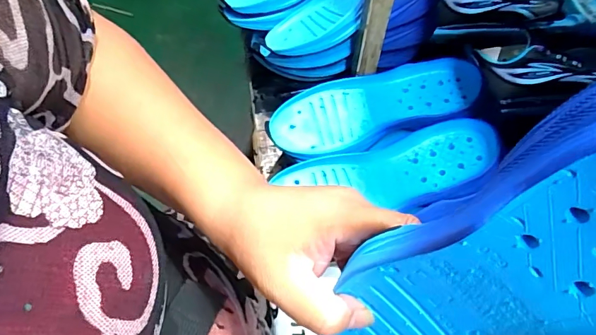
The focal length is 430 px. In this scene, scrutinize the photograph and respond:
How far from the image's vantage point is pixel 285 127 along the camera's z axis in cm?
50.4

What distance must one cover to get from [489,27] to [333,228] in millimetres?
697

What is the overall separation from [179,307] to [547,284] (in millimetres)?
218

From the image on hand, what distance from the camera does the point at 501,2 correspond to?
2.503 feet

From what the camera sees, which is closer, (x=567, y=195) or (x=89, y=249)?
(x=567, y=195)

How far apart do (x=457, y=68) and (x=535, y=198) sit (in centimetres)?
38.9

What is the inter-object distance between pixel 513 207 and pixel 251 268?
0.14 metres

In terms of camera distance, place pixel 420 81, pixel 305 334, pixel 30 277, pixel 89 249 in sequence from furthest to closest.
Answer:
pixel 420 81 → pixel 305 334 → pixel 89 249 → pixel 30 277

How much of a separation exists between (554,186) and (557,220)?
1.4 centimetres

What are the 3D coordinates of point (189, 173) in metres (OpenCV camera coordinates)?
(-0.068, 0.004, 0.272)

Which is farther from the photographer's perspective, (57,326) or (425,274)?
(425,274)

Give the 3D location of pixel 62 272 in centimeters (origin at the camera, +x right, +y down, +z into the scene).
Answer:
(-9.3, 4.1, 17.1)

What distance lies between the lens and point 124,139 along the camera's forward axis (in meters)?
0.29

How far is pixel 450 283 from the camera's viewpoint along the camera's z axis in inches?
7.32

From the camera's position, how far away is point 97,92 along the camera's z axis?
11.86 inches

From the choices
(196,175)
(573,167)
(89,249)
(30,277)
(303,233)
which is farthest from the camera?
(196,175)

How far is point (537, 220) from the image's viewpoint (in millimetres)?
146

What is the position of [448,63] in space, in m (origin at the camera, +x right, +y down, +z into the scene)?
(0.172, -0.118, 0.495)

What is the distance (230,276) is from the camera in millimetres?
349

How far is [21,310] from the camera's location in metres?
0.15

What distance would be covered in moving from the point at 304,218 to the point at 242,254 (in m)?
0.04

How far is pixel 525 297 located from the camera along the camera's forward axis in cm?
16.4

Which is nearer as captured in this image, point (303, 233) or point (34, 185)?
point (34, 185)
